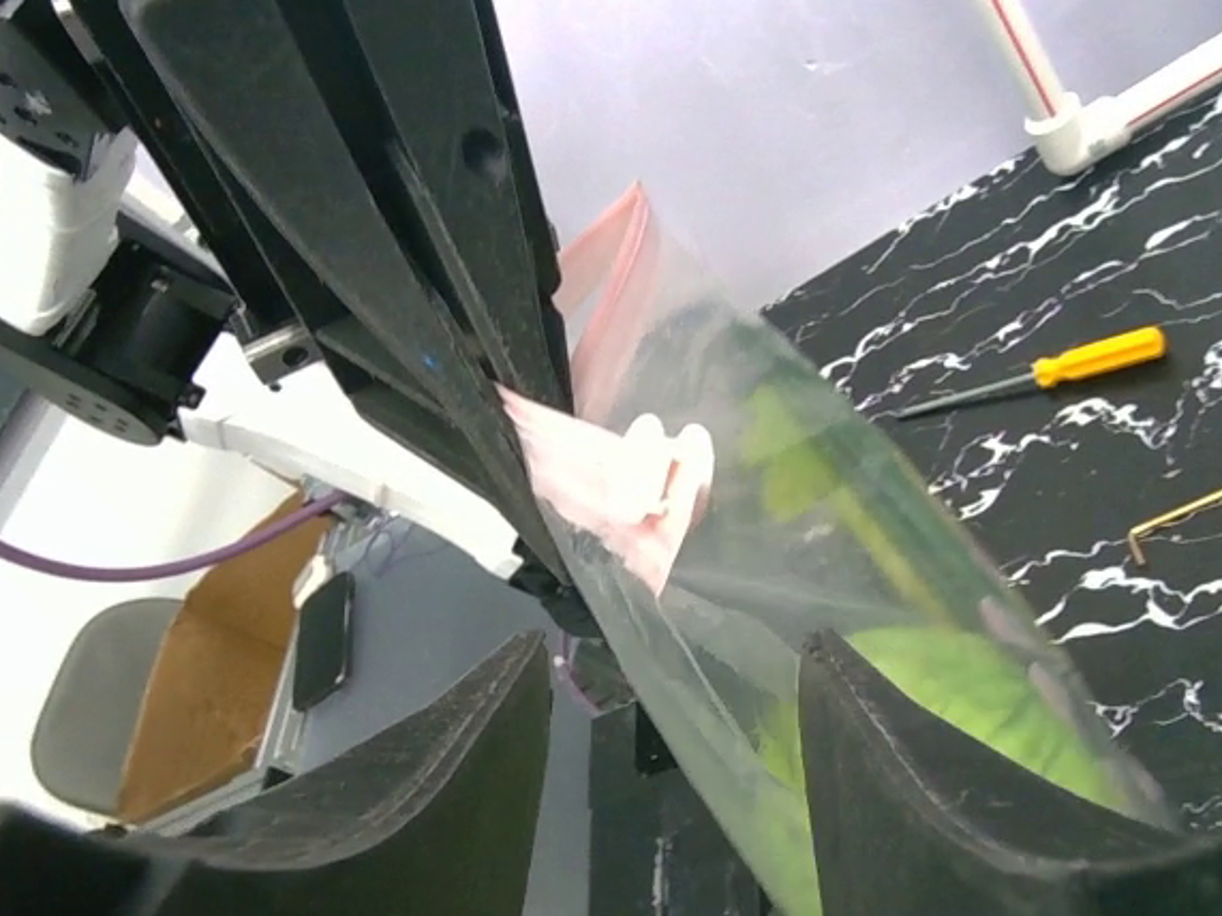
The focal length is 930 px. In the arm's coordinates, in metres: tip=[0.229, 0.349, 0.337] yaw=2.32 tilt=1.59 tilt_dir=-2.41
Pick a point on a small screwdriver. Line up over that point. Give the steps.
Small screwdriver: pixel (1133, 347)
Spot straight below the gripper: below the image
Error right in the image: about 0.089 m
Error up in the image: about 0.312 m
Image right, in the arm's axes = (cos(yaw), sin(yaw)) = (cos(2.32), sin(2.32)) = (-0.681, 0.732)
Image up, in the arm's axes = (-sin(yaw), cos(yaw)) = (-0.732, -0.681)
Move = error right * image right + error up * image up = 0.089 * (-0.681, 0.732) + 0.312 * (-0.732, -0.681) = (-0.289, -0.147) m
Goal = tip + move = (0.229, 0.349) + (-0.289, -0.147) = (-0.060, 0.202) m
Length of the move = sqrt((-0.289)^2 + (-0.147)^2) = 0.324 m
Already lined up (within 0.02 m)? 0.324 >= 0.02, so no
